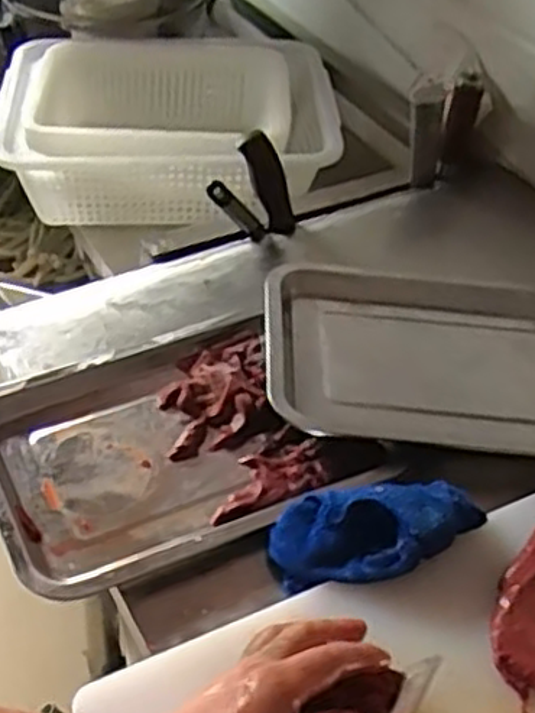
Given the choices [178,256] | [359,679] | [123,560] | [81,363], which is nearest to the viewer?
[359,679]

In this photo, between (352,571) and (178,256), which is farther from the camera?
(178,256)

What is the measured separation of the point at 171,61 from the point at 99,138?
25.2cm

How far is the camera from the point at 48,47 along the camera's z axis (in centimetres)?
109.3

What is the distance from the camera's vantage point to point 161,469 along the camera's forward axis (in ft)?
2.193

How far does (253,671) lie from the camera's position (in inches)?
18.17

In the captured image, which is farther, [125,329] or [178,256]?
[178,256]

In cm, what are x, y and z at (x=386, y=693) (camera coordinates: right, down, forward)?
(6.5, 18.9, 49.5)

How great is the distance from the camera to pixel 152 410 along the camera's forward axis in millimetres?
704

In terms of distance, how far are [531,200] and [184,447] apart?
1.684ft

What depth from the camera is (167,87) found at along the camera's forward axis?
114.9 centimetres

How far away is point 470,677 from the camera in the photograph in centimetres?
54.5

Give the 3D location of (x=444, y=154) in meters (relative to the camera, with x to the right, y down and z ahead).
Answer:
(0.181, -0.211, 0.993)

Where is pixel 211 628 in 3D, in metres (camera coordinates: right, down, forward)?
(-0.038, 0.178, 0.566)

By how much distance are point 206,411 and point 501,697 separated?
0.970 feet

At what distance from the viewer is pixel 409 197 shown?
976 millimetres

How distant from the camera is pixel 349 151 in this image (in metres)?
1.004

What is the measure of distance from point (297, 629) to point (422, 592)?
11.3 cm

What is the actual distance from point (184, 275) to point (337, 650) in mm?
441

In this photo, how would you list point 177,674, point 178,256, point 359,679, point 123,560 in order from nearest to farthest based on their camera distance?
point 359,679 → point 177,674 → point 123,560 → point 178,256

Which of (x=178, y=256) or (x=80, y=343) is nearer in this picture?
(x=80, y=343)

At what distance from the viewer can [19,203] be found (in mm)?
1286

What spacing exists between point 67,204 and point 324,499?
0.531m
